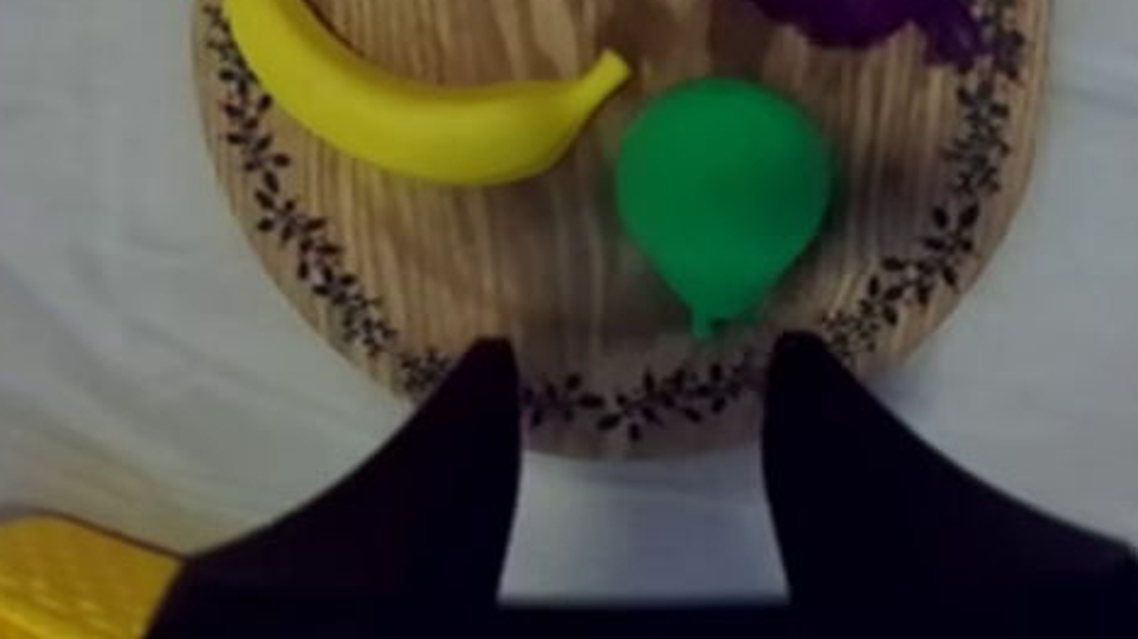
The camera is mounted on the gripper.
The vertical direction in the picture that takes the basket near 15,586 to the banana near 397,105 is up.
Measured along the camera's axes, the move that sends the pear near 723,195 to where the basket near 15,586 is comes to 0.312 meters to the left, 0.181 meters down and 0.044 meters forward.
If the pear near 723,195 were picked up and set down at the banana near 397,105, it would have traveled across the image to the left.
